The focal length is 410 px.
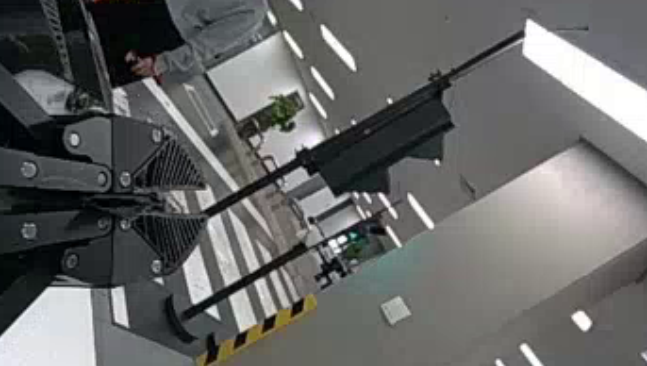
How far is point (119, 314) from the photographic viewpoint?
1966 millimetres

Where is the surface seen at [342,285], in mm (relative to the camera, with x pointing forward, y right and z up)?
(2380, 111, -603)

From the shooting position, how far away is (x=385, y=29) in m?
4.638

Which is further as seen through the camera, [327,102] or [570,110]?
[327,102]

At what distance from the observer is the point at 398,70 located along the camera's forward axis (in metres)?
4.908

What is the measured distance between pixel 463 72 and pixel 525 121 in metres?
1.247

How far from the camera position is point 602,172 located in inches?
90.23

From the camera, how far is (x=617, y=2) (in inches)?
73.42

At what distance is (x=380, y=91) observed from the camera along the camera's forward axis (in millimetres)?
5980

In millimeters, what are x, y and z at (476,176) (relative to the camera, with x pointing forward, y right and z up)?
(4259, 1605, 68)

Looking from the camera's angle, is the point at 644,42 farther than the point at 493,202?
No

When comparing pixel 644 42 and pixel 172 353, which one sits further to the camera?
pixel 172 353

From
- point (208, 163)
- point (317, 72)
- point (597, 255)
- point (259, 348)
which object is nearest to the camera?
point (597, 255)

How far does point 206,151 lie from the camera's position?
6408 millimetres

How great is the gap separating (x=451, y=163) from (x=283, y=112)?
449.5 centimetres

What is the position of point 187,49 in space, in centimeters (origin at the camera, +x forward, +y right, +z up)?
(192.3, -62.5, 61.3)

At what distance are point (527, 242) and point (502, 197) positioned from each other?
322 millimetres

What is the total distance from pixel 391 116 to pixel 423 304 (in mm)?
1015

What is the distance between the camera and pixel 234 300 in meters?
3.789

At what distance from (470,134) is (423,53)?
93.8cm

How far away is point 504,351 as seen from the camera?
2399 millimetres

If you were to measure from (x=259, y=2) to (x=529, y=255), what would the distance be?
1901 millimetres

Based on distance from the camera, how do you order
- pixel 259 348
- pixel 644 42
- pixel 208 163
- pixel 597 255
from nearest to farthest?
pixel 644 42, pixel 597 255, pixel 259 348, pixel 208 163
